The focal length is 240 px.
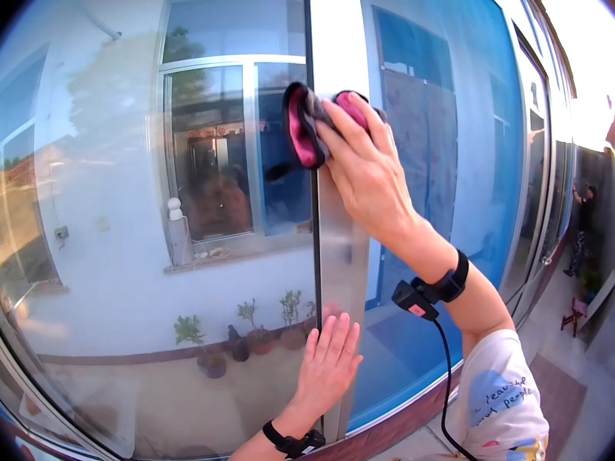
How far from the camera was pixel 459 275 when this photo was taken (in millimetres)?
228

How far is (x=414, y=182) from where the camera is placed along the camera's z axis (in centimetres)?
188.5

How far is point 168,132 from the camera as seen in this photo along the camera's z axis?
1.182 m

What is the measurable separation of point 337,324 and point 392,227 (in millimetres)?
164

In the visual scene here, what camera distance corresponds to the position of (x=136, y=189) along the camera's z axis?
196.3 cm

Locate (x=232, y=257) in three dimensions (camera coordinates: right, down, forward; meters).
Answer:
(-0.472, 0.170, 1.436)

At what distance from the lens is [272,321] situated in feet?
5.393

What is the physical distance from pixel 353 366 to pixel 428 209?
2.062m

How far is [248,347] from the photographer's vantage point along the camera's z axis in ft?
5.066

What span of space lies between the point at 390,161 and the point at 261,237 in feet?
4.561

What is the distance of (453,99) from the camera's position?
73.02 inches

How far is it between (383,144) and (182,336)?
1.598 m

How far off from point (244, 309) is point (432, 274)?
1532mm

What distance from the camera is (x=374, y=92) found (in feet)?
4.844

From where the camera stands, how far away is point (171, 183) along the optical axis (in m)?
1.300

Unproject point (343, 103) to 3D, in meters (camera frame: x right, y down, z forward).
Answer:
(0.037, -0.133, 0.220)

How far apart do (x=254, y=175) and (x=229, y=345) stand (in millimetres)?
1185

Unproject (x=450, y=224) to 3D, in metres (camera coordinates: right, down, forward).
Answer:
(1.618, -0.077, 2.341)
